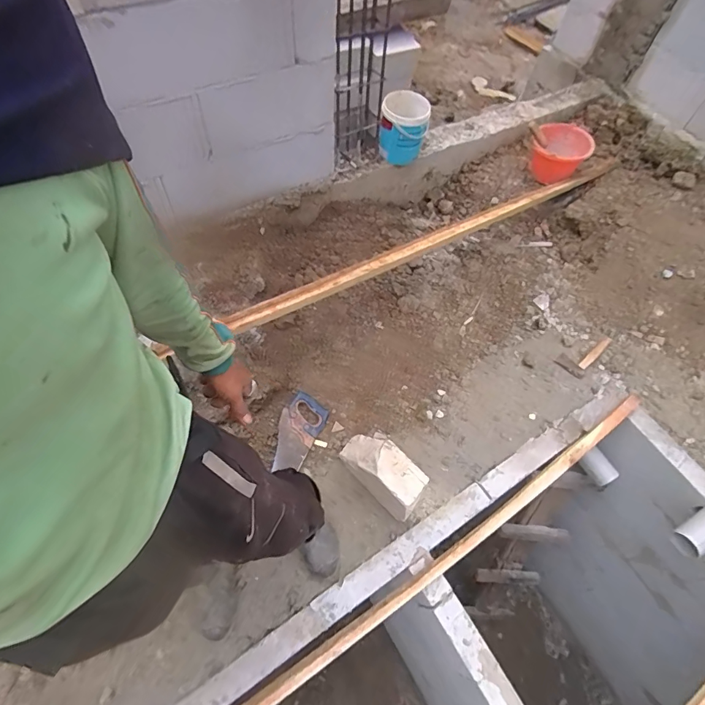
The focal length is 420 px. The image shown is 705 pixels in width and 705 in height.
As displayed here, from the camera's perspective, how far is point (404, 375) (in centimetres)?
141.7

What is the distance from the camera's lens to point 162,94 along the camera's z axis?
3.424 ft

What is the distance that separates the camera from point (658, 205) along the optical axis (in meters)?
1.661

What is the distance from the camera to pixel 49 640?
1.395 ft

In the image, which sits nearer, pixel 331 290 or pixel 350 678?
pixel 331 290

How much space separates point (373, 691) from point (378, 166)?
2.291 meters

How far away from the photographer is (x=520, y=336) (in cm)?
153.1

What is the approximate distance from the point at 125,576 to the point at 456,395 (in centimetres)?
111.3

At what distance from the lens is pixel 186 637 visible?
3.458 feet

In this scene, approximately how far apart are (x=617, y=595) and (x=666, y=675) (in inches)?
12.78

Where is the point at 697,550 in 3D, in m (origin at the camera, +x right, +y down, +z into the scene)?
(0.998, 0.574, 1.223)

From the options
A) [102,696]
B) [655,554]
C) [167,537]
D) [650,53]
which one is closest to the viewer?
[167,537]

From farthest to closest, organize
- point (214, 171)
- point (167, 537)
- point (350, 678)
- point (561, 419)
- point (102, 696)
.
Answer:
point (350, 678) > point (561, 419) > point (214, 171) > point (102, 696) > point (167, 537)

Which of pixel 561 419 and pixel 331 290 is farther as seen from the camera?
pixel 561 419

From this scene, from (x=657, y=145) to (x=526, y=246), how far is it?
757 mm

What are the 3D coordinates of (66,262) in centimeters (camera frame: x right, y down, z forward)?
(-15.7, -5.0, 23.2)

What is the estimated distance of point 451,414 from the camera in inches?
54.01

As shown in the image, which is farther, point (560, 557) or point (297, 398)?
point (560, 557)

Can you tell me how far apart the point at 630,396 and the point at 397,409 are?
786 mm

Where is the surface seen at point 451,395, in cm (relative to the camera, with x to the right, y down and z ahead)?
(32.8, 14.3, 139.9)

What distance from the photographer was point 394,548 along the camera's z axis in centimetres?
116.8

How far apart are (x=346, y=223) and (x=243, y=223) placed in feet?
1.238

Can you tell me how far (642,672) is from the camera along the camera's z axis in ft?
5.966
